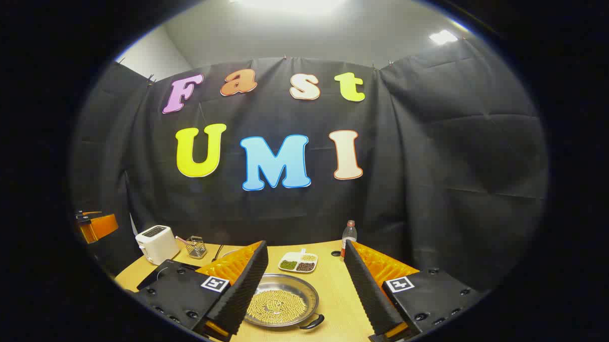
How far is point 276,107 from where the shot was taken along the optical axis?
0.83 m

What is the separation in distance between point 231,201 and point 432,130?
1.16 meters

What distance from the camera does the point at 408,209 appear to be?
0.73 m

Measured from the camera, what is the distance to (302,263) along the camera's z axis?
0.58 meters

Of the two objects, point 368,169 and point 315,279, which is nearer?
point 315,279

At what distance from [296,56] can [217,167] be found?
99.1 cm

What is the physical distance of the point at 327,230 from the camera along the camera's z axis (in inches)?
33.44

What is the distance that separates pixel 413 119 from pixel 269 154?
861mm

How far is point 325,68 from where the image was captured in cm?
90.3

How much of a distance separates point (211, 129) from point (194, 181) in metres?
0.34

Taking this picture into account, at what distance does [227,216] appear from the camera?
767 mm

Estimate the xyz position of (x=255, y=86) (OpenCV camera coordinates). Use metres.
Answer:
(-0.295, -0.585, 0.816)

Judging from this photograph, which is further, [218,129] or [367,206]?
[367,206]

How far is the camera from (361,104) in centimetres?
92.8

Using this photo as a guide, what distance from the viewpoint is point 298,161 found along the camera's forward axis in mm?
840

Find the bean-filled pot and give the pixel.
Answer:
(281, 307)

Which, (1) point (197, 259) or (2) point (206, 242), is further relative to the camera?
(2) point (206, 242)

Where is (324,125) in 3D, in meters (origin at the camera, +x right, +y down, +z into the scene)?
(0.113, -0.294, 0.877)

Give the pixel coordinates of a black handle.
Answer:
(314, 323)
